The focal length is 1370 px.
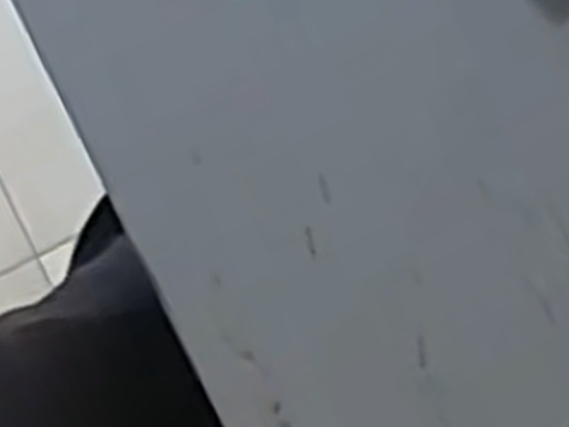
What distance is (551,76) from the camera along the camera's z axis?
306 mm

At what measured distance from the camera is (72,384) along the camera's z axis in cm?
45.5

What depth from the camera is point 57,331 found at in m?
0.444

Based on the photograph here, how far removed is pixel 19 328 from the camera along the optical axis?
1.466 feet

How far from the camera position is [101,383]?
17.95 inches

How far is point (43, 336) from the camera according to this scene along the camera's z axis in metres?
0.446

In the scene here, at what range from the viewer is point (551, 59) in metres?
0.307

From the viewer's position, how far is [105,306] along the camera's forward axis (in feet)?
1.454
